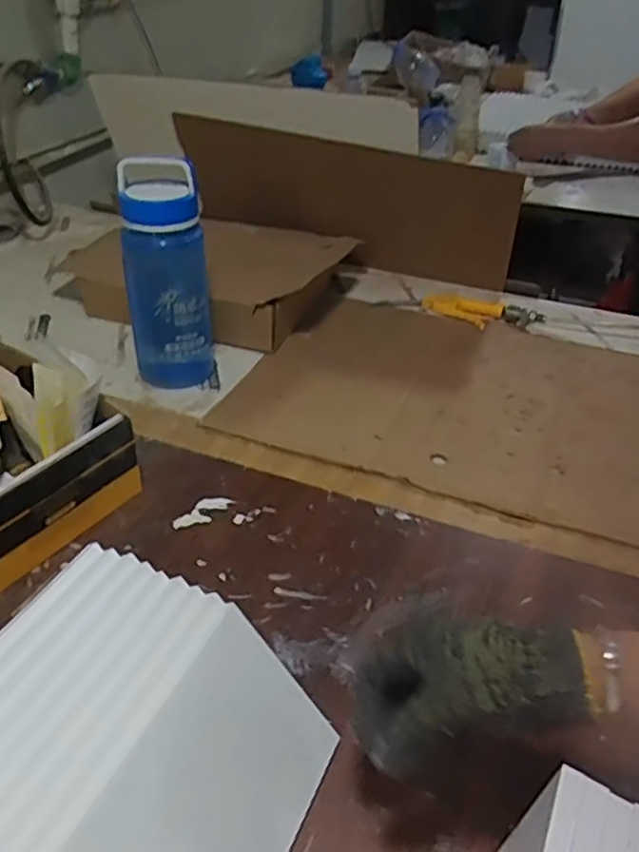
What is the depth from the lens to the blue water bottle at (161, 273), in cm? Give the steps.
Edges: (152, 156), (177, 389)
Physical span across the line of sight ≈ 29.6 cm
Span in pixels = √((177 − 152)² + (389 − 156)²) = 234 px
Focal length ≈ 680 px
Distance = focal length × physical span / span in pixels = 680 × 29.6 / 234 = 86.0 cm
